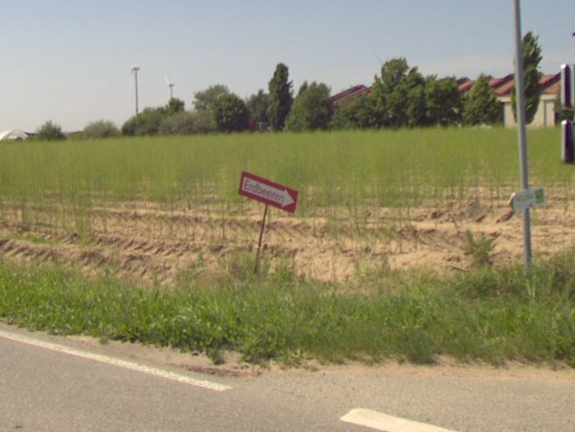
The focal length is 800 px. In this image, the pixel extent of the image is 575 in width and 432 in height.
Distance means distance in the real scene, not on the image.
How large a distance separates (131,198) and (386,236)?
656cm

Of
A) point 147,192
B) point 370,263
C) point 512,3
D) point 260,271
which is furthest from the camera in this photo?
point 147,192

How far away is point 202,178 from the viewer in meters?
16.0

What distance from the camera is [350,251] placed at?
1299 centimetres

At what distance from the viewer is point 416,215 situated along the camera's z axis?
14.9 meters

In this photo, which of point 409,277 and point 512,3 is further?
point 409,277

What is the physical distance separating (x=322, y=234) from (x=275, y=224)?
104cm

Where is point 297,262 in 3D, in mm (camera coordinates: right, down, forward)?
(107, 624, 11514)

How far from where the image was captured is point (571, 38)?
23.4 ft

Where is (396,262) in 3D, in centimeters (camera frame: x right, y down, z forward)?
(134, 55, 1058)

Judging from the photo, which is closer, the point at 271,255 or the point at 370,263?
the point at 370,263

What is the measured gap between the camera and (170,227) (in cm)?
1593

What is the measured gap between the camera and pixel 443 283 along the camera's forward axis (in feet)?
29.0

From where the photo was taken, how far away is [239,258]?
1113cm

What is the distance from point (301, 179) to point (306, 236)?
109 centimetres

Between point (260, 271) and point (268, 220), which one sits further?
point (268, 220)

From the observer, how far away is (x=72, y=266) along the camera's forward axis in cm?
1029

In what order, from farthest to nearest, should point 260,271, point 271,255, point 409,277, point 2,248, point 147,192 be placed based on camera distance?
point 147,192
point 2,248
point 271,255
point 260,271
point 409,277

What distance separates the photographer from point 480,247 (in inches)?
471

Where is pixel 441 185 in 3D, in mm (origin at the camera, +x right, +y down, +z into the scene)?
(2643, -552, 14589)

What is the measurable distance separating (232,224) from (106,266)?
407 cm

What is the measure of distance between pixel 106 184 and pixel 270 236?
16.6 feet

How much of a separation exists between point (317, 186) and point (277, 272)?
15.3 feet
